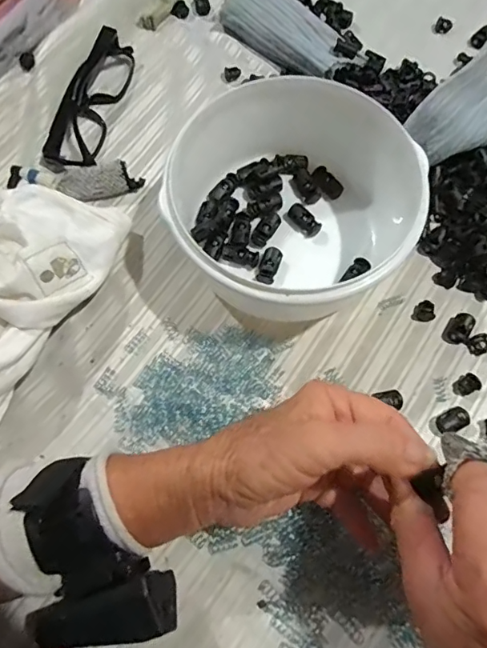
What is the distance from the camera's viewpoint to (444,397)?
0.330 meters

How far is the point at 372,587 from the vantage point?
0.936ft

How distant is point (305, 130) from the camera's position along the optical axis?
35.8 cm

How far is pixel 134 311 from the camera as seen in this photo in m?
0.350

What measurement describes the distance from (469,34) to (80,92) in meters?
0.353

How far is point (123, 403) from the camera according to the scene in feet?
1.065

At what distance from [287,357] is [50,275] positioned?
0.550ft

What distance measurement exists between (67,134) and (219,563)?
0.342m

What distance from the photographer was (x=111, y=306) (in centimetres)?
35.0

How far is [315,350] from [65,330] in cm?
17.8

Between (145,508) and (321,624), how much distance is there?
136 millimetres

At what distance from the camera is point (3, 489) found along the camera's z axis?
25.2cm

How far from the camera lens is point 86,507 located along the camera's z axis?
23.9cm

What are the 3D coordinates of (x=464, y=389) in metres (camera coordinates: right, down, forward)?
(0.151, 0.045, 0.330)

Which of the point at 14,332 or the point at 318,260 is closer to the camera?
the point at 14,332

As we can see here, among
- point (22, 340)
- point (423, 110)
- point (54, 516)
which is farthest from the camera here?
point (423, 110)

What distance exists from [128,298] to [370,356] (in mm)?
178

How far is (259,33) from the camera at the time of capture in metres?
0.420

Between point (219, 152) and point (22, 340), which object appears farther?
point (219, 152)

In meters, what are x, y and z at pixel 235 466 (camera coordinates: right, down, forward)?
(-0.004, 0.067, 0.227)

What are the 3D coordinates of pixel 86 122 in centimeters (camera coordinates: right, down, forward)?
(-13.0, -16.7, 39.8)

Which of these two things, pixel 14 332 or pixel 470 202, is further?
pixel 470 202

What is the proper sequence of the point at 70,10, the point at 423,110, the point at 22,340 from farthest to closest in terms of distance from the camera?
the point at 70,10
the point at 423,110
the point at 22,340
